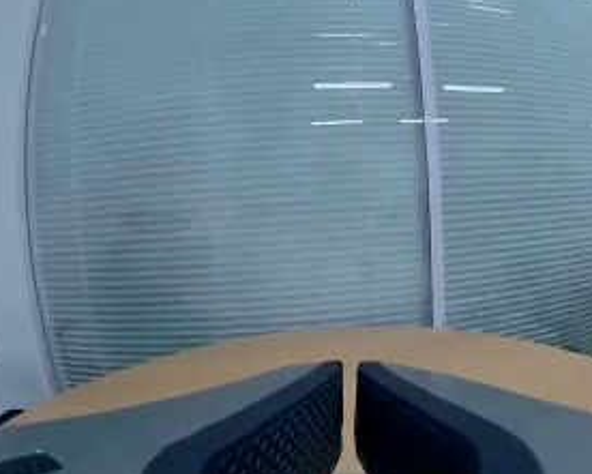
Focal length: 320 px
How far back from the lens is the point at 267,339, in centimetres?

~70.6 cm.

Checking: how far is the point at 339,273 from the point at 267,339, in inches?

~8.9 in.

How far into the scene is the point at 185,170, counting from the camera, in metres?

~0.763 m.

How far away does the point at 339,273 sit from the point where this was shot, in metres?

~0.776 m.

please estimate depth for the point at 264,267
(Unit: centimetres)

~78.4 cm.

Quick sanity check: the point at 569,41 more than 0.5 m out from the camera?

Yes.

